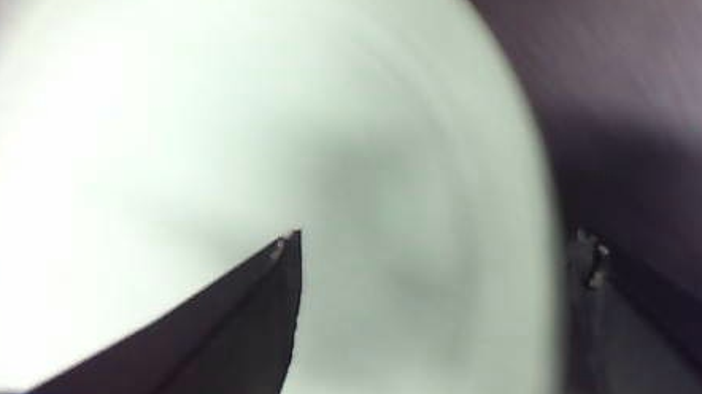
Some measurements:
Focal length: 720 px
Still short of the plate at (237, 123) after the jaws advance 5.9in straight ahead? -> No.
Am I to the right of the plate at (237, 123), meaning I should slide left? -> Yes.
